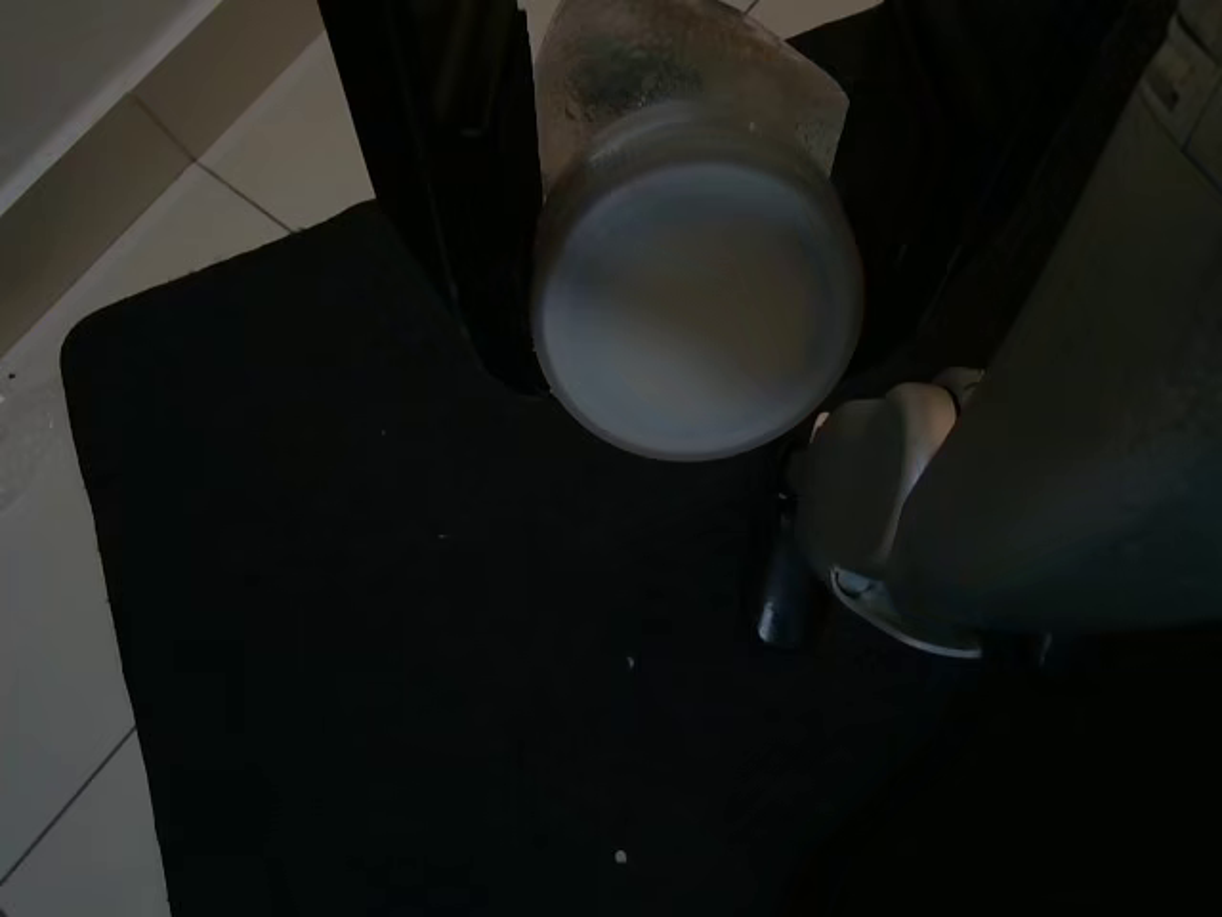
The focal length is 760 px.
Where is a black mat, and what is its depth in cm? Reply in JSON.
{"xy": [382, 631], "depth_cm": 55.2}
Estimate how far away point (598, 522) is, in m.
0.557
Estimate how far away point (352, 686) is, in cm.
54.4
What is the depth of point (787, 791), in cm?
49.8
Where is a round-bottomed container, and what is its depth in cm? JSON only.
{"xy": [694, 289], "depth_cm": 7.8}
